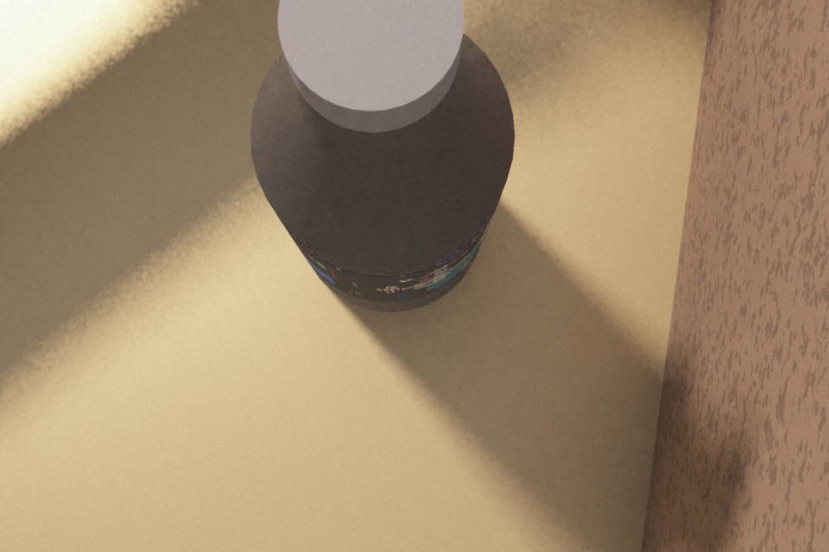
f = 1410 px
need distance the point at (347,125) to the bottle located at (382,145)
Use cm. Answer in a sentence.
The point at (347,125) and the bottle located at (382,145) are 1.6 centimetres apart.
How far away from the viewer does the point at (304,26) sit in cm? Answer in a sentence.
In this image, the depth of the point at (304,26) is roughly 22.7 centimetres.
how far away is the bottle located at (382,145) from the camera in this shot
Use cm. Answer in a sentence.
From the viewpoint of this photo, the bottle located at (382,145) is 25.5 centimetres away.
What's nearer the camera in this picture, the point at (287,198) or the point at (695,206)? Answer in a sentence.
Checking the point at (287,198) against the point at (695,206), the one with less depth is the point at (287,198).
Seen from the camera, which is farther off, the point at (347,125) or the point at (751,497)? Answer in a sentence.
When the point at (347,125) and the point at (751,497) are compared by camera distance, the farther is the point at (751,497).
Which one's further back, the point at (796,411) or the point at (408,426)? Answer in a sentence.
Seen from the camera, of the point at (796,411) and the point at (408,426) the further one is the point at (408,426).
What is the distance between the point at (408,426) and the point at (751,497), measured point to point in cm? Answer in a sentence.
Measured in 3D, the distance from the point at (408,426) to the point at (751,497) is 15.5 centimetres.
